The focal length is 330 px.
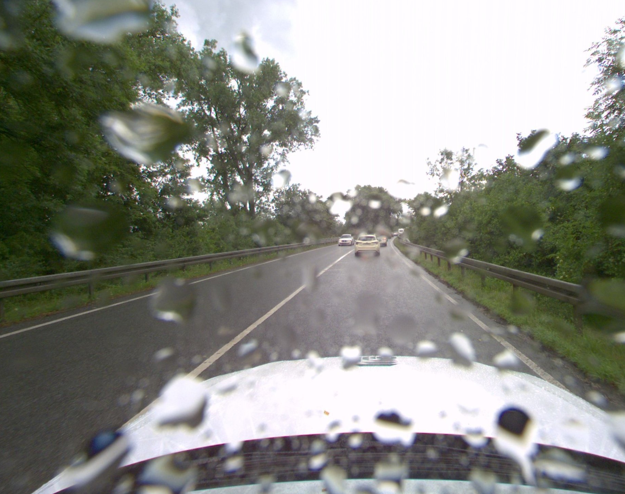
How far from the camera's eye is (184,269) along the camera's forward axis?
15.8 meters

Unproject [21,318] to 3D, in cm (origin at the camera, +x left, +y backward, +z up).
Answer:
(525, -716, -128)

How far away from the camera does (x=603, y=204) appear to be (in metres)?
5.05

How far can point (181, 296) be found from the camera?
30.2 feet

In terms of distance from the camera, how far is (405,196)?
5374 centimetres

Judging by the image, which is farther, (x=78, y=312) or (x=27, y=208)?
(x=27, y=208)

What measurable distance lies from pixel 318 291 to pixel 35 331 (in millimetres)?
5390

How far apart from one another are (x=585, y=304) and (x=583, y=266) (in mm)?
2220

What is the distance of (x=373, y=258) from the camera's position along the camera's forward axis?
65.1 feet

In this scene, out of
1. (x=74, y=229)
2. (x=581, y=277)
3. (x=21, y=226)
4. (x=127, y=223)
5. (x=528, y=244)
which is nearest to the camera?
(x=581, y=277)

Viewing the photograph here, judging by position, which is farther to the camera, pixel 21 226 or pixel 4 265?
pixel 21 226

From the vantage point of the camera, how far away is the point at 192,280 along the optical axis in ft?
40.8

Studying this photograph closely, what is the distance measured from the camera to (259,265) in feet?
56.1

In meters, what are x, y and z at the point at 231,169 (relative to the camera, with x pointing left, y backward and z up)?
(9.68, -42.84, 9.49)

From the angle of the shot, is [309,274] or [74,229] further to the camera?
[74,229]

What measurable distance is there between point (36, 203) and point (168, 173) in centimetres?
643

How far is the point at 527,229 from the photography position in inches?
341

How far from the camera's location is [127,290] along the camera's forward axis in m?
10.0

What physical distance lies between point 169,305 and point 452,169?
32.6 meters

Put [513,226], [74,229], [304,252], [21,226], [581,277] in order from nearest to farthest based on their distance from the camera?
[581,277]
[513,226]
[21,226]
[74,229]
[304,252]

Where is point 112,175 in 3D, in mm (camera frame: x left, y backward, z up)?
(8337, -15573, 3061)

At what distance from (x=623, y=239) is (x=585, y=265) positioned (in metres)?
0.73

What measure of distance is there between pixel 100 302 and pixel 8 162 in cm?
825
